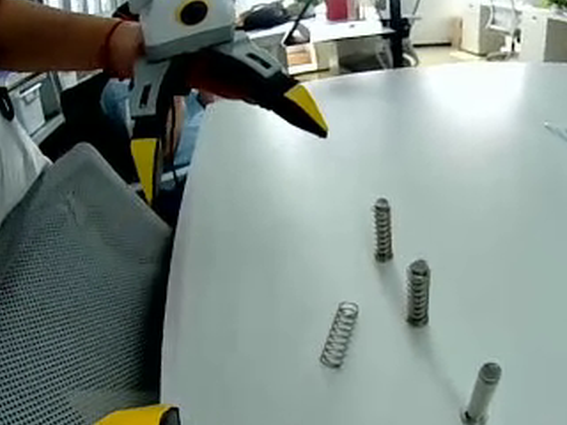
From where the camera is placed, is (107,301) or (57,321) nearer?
(57,321)

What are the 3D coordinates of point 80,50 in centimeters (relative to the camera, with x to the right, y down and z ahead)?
(-21.3, -16.1, 31.5)

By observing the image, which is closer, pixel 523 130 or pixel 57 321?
pixel 57 321

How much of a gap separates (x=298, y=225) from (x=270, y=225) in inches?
1.22

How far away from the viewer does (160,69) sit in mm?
276

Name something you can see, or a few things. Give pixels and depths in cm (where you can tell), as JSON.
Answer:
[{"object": "loose spring", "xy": [342, 335], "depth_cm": 26.0}, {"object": "grey mesh chair", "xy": [23, 339]}, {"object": "bare pin", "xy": [482, 395], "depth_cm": 16.0}]

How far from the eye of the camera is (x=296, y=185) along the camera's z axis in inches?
17.83

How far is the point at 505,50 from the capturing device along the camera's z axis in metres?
3.72

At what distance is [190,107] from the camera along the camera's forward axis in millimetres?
1269

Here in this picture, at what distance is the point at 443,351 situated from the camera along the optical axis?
22.8 centimetres

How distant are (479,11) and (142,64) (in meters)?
4.74

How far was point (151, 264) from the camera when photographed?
0.38 m

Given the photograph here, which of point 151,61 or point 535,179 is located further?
point 535,179

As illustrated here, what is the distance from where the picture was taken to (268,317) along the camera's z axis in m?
0.29

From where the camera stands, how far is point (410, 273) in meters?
0.23

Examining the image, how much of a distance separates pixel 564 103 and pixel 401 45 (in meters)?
0.55

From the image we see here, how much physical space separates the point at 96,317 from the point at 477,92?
72.5 centimetres

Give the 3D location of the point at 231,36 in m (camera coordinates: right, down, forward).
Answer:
(-0.051, -0.149, 0.296)
